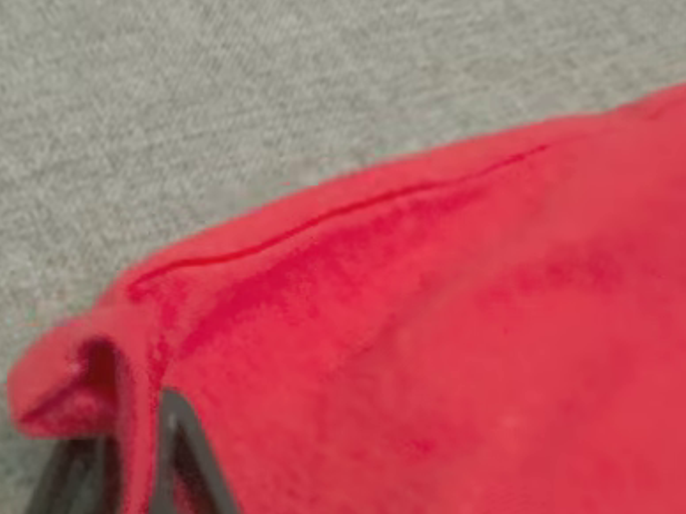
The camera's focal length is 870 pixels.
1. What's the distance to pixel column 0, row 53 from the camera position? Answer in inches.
4.7 inches
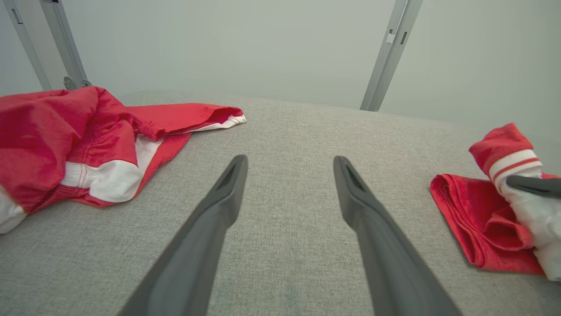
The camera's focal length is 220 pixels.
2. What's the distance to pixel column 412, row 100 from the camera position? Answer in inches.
28.9 inches
